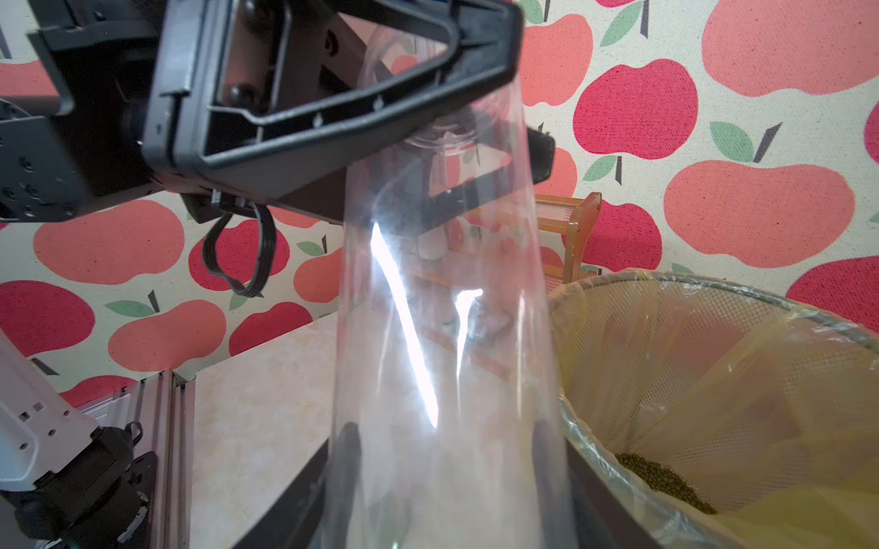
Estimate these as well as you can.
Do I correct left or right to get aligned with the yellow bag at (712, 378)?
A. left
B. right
B
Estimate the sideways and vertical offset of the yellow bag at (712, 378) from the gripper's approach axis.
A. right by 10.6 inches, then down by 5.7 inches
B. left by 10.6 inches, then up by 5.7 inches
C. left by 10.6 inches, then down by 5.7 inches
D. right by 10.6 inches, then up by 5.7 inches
A
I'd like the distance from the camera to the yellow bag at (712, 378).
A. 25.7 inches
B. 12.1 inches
B
